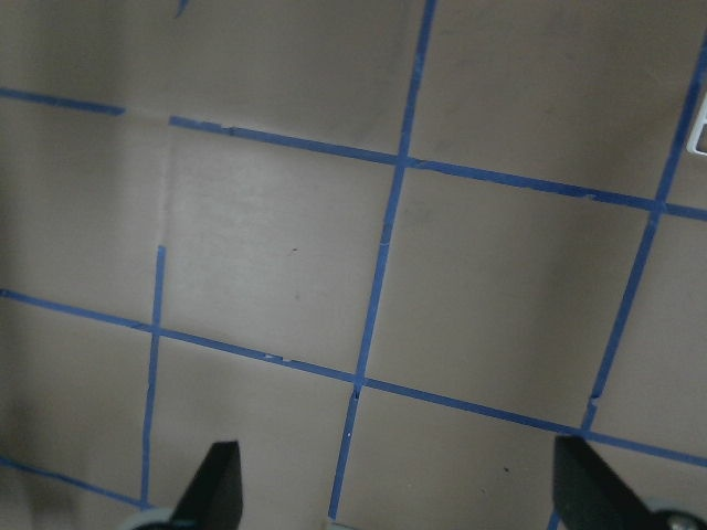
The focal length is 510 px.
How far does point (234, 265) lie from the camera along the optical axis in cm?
56.3

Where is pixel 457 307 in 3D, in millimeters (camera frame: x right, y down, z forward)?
(104, 43, 524)

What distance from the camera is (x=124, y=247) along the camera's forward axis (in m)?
0.586

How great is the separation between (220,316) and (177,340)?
0.215ft

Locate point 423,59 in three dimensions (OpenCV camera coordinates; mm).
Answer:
(63, -192, 478)

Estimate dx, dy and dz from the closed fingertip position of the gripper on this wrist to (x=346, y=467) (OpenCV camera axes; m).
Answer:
(-0.023, 0.176, 0.432)

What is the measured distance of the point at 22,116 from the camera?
0.575 meters

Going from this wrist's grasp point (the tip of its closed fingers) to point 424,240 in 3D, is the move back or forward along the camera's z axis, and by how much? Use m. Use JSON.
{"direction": "forward", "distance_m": 0.355}

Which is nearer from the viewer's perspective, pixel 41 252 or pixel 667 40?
pixel 667 40

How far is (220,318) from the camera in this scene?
58.2 centimetres

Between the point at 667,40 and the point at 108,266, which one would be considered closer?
the point at 667,40

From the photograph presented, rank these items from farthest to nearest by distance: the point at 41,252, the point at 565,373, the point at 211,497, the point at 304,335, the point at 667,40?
the point at 41,252, the point at 304,335, the point at 565,373, the point at 667,40, the point at 211,497

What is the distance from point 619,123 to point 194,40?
41.3cm

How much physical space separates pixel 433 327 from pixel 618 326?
6.97 inches

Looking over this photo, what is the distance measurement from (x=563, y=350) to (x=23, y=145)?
0.630 metres

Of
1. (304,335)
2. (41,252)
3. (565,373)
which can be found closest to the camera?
(565,373)

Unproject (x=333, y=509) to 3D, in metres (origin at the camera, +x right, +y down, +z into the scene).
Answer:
(-0.027, 0.290, 0.610)

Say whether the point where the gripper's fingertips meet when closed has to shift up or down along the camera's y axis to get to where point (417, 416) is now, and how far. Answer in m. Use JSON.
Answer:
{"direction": "down", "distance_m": 0.108}

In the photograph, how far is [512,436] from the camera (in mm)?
543

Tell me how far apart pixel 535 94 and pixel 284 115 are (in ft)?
0.785

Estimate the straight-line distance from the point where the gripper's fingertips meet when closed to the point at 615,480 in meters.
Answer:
0.064

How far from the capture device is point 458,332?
20.87 inches

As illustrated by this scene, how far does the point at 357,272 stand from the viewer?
1.761 feet

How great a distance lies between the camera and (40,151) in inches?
22.84

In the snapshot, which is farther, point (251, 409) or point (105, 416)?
point (105, 416)

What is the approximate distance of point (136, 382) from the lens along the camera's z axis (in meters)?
0.624

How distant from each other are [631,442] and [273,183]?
1.480 ft
